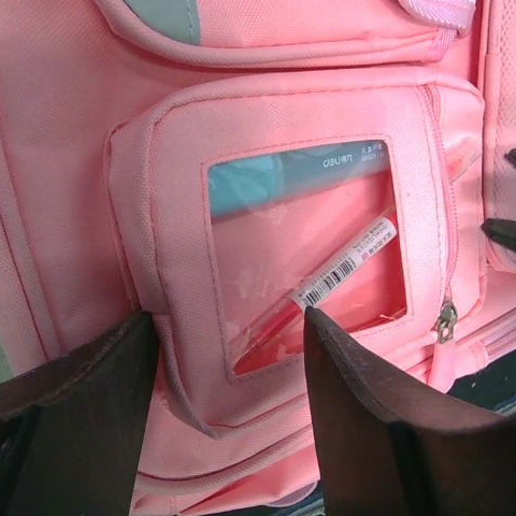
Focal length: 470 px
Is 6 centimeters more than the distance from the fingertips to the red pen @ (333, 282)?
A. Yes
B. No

A.

